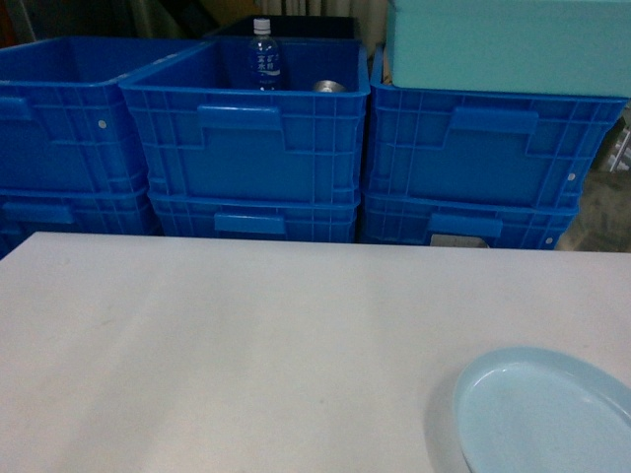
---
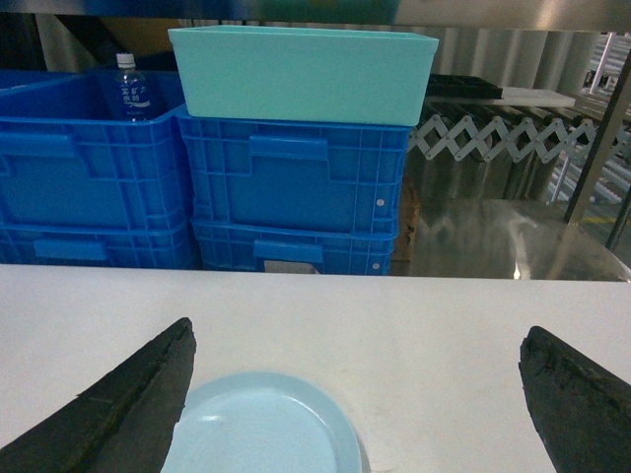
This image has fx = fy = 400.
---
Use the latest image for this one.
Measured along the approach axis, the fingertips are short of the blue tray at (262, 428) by 15 cm.
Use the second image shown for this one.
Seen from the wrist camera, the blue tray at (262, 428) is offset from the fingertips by 7 cm left.
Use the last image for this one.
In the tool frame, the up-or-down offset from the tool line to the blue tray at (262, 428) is 25 cm down.
